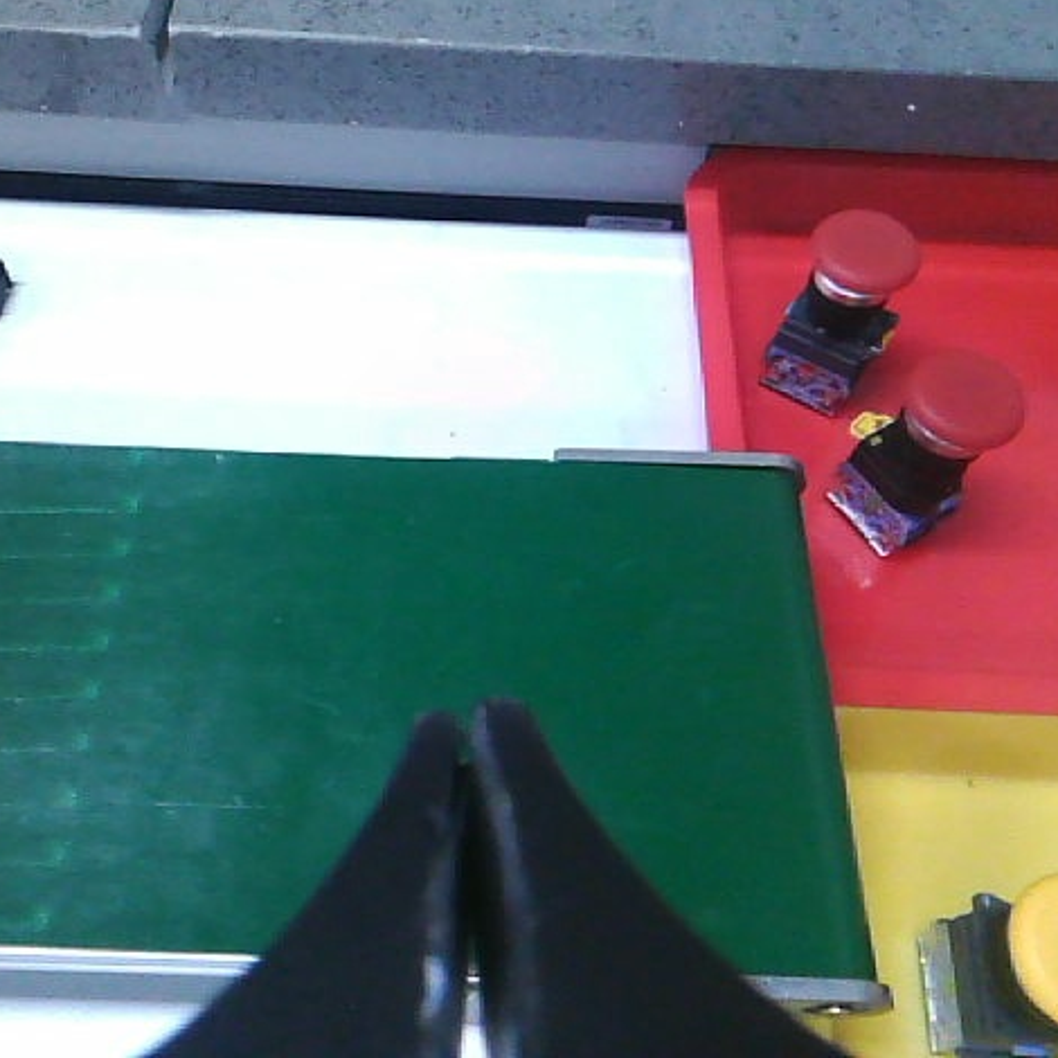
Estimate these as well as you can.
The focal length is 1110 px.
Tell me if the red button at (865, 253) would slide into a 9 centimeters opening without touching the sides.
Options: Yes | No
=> Yes
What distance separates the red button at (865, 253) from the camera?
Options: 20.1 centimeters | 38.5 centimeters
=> 38.5 centimeters
